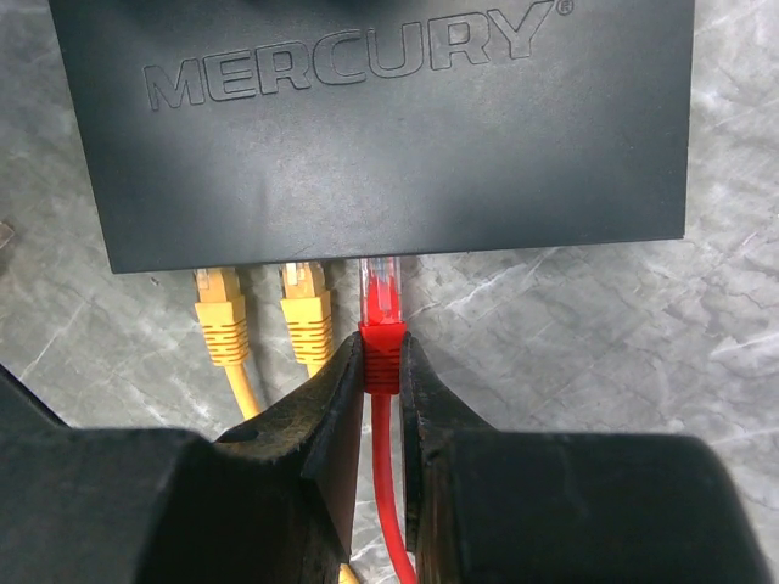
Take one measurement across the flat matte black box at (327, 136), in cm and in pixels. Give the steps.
Actual size ≈ 15.6 cm
Edges: (82, 136), (688, 136)
Size in pixels = 688 - 82 = 606 px
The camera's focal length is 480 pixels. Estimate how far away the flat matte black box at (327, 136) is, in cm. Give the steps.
Distance = focal length · actual size / size in pixels = 480 · 15.6 / 606 = 12.4 cm
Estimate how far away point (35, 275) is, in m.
0.18
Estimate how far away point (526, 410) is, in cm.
15.7
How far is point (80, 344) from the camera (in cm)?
18.5
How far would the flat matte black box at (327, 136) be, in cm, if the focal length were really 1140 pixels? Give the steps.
Distance = focal length · actual size / size in pixels = 1140 · 15.6 / 606 = 29.3 cm
